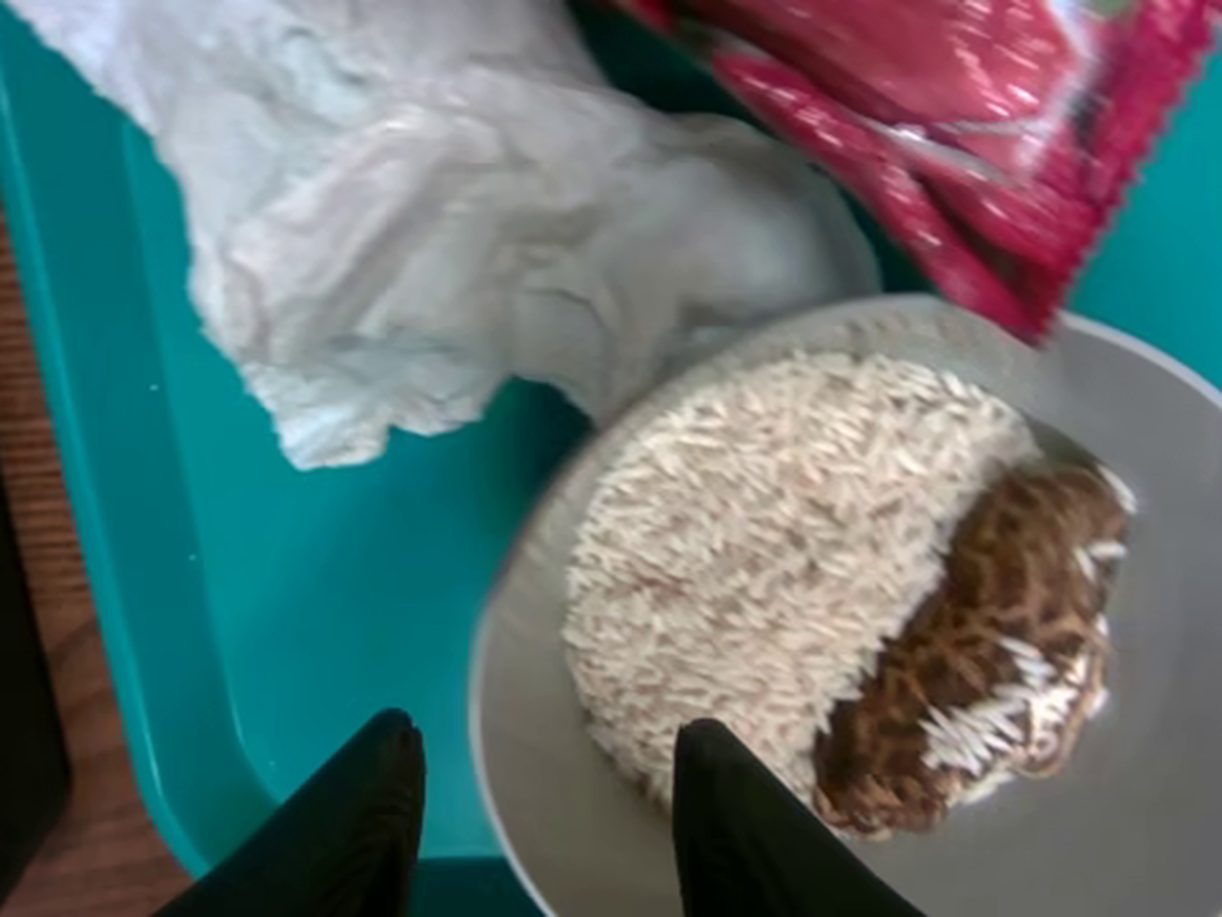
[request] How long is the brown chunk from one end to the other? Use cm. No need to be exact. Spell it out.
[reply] Seven centimetres
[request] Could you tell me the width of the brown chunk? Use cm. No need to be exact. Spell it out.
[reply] Three centimetres
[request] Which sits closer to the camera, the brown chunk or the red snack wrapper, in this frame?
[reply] The red snack wrapper
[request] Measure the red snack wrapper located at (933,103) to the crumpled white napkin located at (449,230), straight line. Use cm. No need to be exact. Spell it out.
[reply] Seven centimetres
